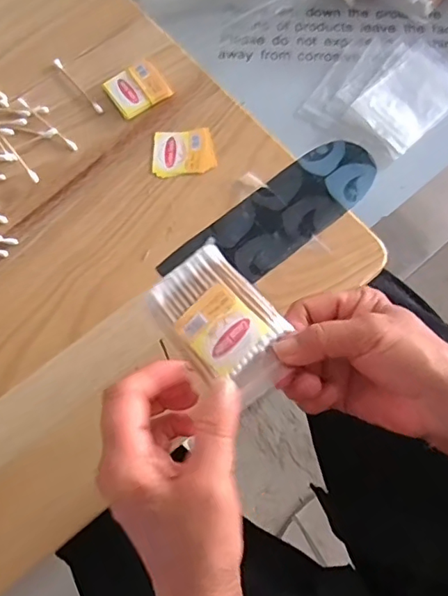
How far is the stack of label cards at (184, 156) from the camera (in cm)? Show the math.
Edges: (151, 156), (216, 156)
Actual size ≈ 5.4 cm
Size in the image = 216 - 151 = 65 px
Focal length ≈ 520 px
Distance from the camera = focal length * actual size / size in the image = 520 * 5.4 / 65 = 43.2 cm
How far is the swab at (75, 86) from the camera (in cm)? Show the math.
Edges: (53, 60), (102, 114)
Actual size ≈ 6.4 cm
Size in the image = sqrt((102 - 53)^2 + (114 - 60)^2) = 73 px
Distance from the camera = focal length * actual size / size in the image = 520 * 6.4 / 73 = 45.6 cm
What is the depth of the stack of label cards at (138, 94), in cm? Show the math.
Edges: (114, 106), (163, 77)
Actual size ≈ 5.0 cm
Size in the image = sqrt((163 - 114)^2 + (106 - 77)^2) = 57 px
Distance from the camera = focal length * actual size / size in the image = 520 * 5.0 / 57 = 45.6 cm
